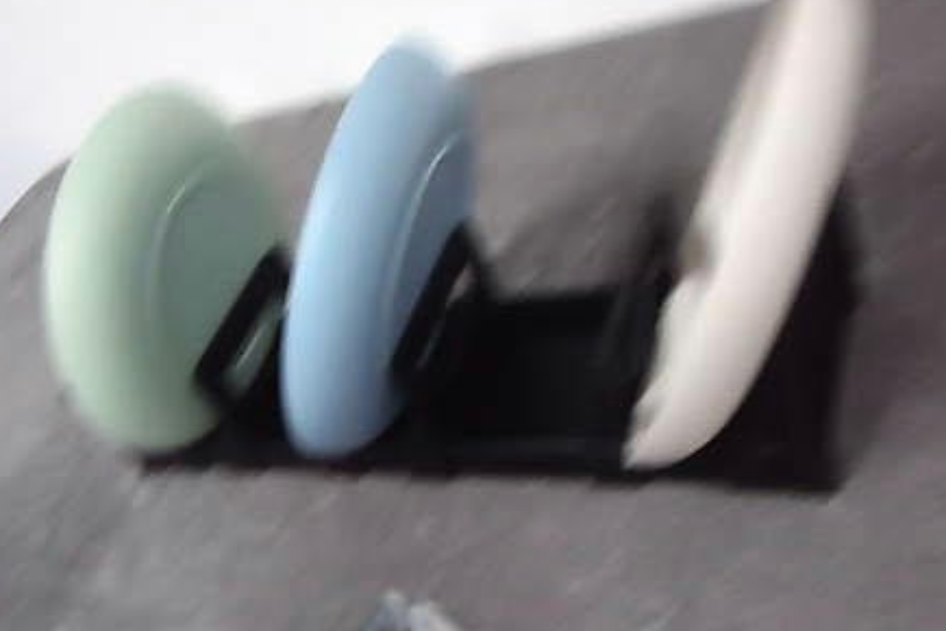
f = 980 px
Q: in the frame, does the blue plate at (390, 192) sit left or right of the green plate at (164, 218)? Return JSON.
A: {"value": "right"}
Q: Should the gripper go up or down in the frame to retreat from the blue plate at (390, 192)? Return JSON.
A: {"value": "down"}
